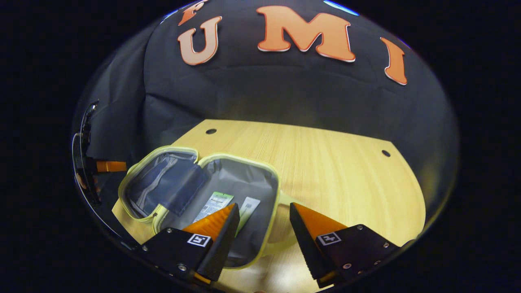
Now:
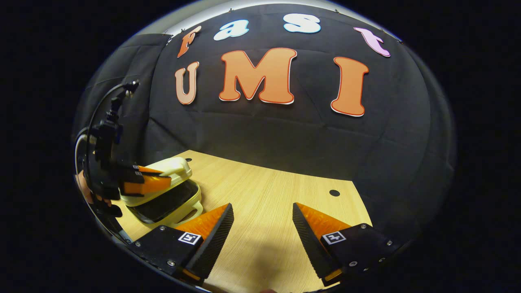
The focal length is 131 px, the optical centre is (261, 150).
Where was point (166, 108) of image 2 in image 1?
[168, 77]
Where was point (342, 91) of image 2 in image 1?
[391, 62]
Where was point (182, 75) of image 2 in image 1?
[191, 35]
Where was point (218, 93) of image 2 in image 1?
[257, 43]
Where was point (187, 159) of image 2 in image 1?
[210, 131]
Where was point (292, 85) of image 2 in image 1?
[351, 45]
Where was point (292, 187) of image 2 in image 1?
[355, 150]
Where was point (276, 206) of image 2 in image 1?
[356, 173]
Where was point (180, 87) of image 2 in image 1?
[187, 48]
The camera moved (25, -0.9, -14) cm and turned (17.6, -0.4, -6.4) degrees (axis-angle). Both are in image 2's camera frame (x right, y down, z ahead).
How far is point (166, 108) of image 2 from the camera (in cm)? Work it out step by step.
Same point in image 1: (168, 77)
Lens distortion: too large to triangulate
Depth by eye ~ 77.1 cm
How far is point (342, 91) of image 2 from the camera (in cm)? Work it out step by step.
Same point in image 1: (391, 62)
Lens distortion: too large to triangulate
Depth by eye ~ 42.2 cm
